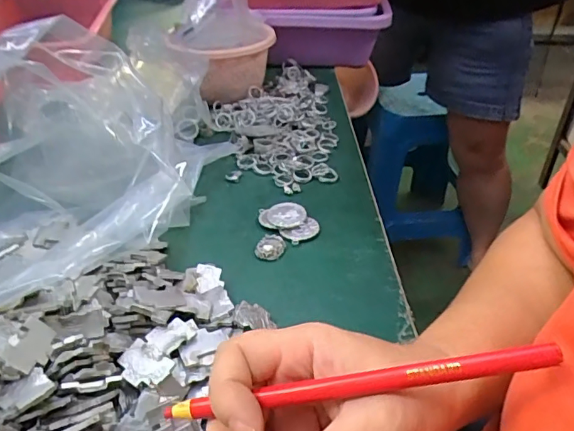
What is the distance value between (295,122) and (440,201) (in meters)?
1.192

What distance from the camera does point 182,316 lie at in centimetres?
35.0

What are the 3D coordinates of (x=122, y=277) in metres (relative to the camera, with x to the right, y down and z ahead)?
(-0.129, 0.049, 0.388)

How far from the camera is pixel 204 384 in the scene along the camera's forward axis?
322 millimetres

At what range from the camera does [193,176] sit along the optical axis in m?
0.478

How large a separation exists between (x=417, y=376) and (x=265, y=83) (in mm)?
557

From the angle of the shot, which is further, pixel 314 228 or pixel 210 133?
pixel 210 133

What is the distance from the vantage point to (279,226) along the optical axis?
461 mm

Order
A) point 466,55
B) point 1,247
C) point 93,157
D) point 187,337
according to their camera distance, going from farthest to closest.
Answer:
point 466,55, point 93,157, point 1,247, point 187,337

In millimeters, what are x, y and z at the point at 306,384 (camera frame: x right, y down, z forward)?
(8, 70, 203)

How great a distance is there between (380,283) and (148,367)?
0.650ft

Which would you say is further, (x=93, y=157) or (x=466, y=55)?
(x=466, y=55)

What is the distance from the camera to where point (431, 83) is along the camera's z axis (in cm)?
110.7

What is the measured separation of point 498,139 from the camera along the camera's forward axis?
107.6cm

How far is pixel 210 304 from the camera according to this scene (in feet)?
1.208

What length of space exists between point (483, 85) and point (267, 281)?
0.744 m

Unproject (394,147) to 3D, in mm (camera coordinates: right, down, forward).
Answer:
(252, -159, 1159)

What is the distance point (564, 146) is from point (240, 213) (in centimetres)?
136.0

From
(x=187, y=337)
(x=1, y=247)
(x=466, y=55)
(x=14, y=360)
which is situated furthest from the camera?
(x=466, y=55)

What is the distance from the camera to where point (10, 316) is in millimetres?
313

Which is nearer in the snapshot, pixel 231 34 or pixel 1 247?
pixel 1 247

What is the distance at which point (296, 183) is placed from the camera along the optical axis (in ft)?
1.712

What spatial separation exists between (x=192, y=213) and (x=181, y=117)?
162mm
